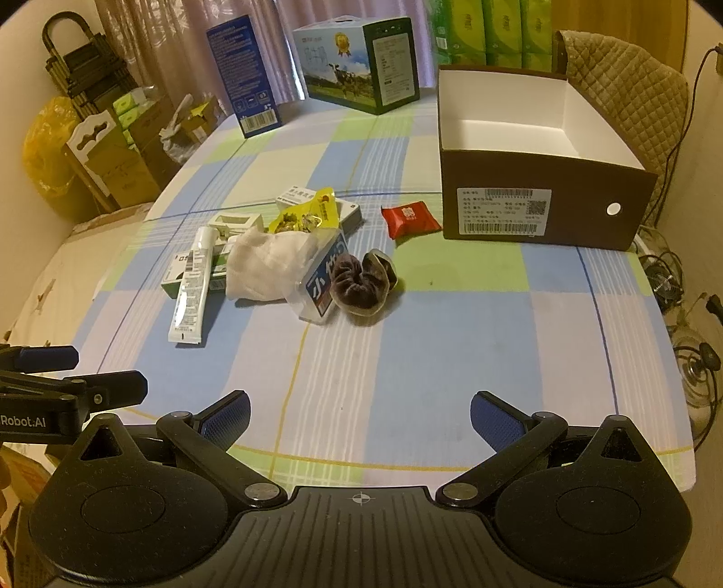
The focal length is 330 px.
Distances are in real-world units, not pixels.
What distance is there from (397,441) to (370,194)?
33.2 centimetres

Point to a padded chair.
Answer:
(632, 86)

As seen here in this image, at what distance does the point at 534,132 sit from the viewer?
19.60 inches

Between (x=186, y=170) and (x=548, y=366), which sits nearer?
(x=548, y=366)

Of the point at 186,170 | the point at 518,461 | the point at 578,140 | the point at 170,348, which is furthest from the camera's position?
the point at 186,170

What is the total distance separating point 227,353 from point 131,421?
14.4 cm

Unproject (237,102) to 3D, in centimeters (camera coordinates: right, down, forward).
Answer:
(-26.0, -44.4, 58.0)

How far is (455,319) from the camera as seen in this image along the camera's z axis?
0.314m

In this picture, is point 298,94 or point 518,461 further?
point 298,94

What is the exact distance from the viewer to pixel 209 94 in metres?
1.427

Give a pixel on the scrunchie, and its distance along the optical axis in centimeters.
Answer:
[359, 281], 32.4 centimeters

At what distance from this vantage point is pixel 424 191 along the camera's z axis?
43.8 cm

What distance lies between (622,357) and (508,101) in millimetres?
487

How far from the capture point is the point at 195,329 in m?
0.340

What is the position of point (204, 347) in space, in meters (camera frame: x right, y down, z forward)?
(-0.172, 0.037, 0.345)

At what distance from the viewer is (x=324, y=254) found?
0.319 metres

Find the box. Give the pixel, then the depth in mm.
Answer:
[538,212], 314 mm

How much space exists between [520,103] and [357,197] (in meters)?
0.372

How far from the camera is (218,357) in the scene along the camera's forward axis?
334mm

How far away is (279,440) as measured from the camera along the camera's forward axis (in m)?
0.272
